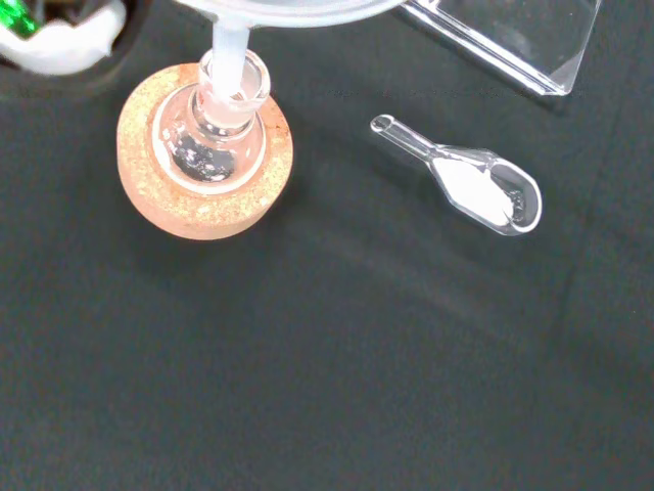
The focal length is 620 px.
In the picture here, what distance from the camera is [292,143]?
331 mm

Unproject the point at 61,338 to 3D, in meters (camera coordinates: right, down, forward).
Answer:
(-0.117, 0.040, 0.275)

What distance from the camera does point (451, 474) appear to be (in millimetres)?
317

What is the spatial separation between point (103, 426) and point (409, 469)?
146 millimetres

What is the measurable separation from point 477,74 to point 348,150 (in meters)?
0.103

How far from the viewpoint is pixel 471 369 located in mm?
334

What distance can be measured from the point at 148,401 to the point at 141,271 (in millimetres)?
59

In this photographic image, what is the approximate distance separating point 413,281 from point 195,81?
15.0cm

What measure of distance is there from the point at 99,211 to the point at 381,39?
186 mm

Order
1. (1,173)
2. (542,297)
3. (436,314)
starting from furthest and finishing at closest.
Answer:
(542,297) > (436,314) > (1,173)

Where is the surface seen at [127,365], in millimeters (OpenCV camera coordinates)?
(-91, 53, 281)

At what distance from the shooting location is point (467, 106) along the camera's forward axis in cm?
37.2

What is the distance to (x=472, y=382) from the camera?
333 millimetres

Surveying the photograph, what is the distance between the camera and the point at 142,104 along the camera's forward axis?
0.283 m

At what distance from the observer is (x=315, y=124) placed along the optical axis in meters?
0.338

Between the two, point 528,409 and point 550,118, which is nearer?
point 528,409

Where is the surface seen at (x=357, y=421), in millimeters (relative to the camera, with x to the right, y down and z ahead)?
(13, 87, 308)

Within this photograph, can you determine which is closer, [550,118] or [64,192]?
[64,192]

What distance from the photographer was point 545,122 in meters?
0.388

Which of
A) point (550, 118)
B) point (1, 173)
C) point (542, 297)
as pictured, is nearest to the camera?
point (1, 173)

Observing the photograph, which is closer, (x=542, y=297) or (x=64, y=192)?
(x=64, y=192)

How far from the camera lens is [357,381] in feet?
1.027
